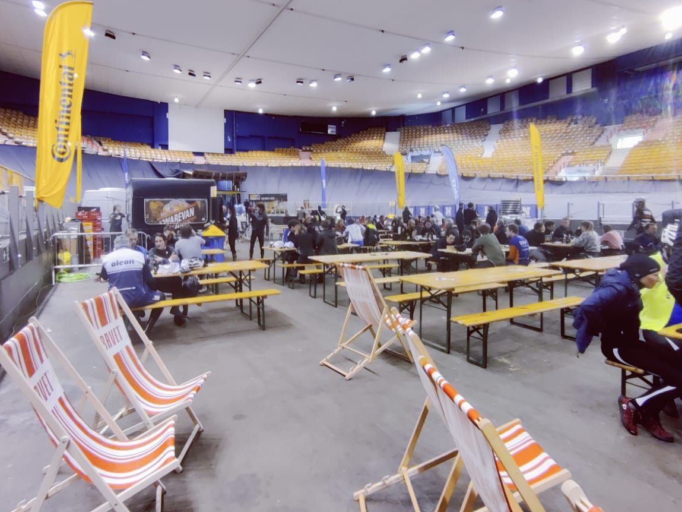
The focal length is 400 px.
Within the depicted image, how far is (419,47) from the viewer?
38.7ft

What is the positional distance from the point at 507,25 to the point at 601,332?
10044 mm

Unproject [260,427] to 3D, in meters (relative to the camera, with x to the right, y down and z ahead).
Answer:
(-0.57, 1.17, 2.90)

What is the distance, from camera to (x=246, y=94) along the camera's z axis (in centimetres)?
1663

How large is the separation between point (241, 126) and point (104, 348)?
2002 cm

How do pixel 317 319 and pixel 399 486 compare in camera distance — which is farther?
pixel 317 319

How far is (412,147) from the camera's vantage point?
2212 centimetres

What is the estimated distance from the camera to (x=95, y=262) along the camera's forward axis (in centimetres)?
974

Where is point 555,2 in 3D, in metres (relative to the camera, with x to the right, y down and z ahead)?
(4.91, -5.85, 9.04)

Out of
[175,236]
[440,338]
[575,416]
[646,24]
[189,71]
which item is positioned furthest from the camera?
[189,71]

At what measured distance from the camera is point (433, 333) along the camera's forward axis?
5064 mm

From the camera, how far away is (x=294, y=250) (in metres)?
8.20

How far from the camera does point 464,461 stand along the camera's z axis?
1539mm

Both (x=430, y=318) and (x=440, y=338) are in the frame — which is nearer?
(x=440, y=338)

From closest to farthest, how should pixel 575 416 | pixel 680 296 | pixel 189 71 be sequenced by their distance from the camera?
1. pixel 680 296
2. pixel 575 416
3. pixel 189 71

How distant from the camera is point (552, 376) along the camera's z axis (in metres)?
3.88

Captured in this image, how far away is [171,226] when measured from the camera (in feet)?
26.8

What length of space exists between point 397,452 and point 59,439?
184 cm

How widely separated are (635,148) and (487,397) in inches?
576

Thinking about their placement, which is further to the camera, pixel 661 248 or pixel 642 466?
pixel 661 248

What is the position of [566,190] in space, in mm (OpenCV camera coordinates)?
(6877, -2087, 12683)

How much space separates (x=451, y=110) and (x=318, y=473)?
74.6 ft

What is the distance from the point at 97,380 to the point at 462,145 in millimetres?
20073
